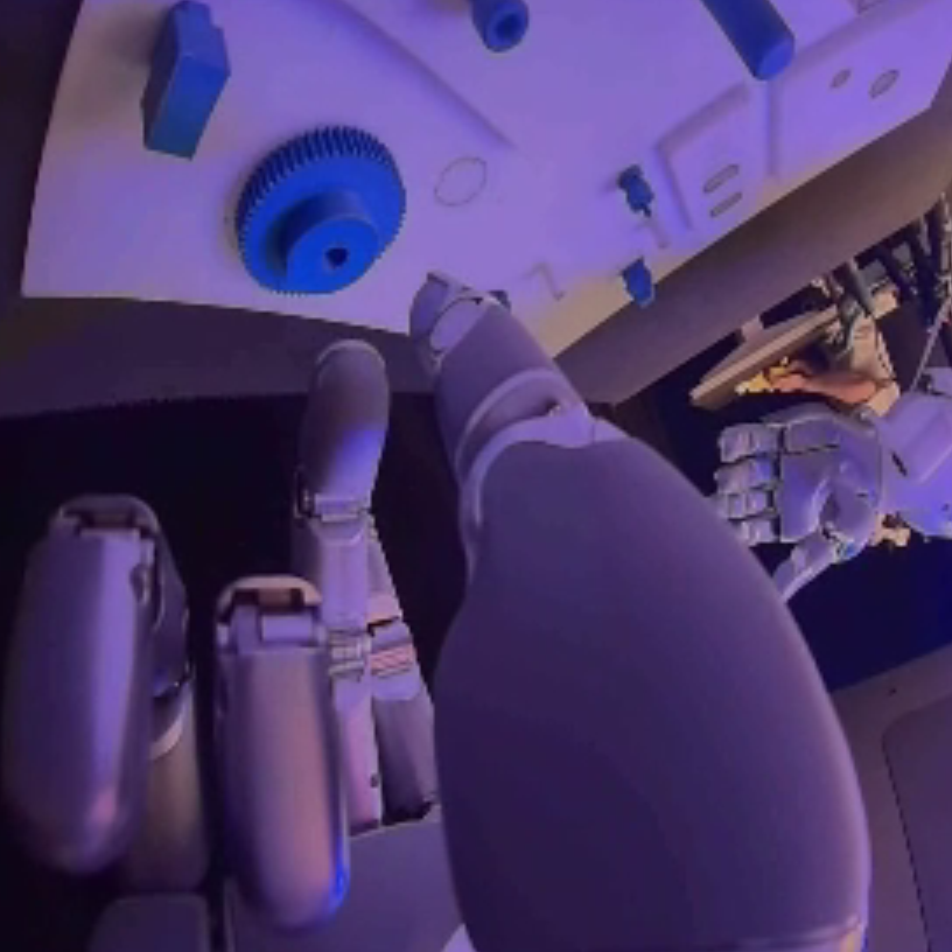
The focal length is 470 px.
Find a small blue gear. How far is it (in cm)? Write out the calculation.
Pixel: (316, 211)
Endpoints: (285, 143), (352, 278)
Apparent span = sqrt((352 - 285)**2 + (278 - 143)**2) = 151 px
Actual span ~ 4.6 cm
Distance = focal length * actual span / apparent span = 470 * 4.6 / 151 = 14.3 cm
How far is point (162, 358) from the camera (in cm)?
18.8
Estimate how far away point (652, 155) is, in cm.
19.7
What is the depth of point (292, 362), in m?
0.25
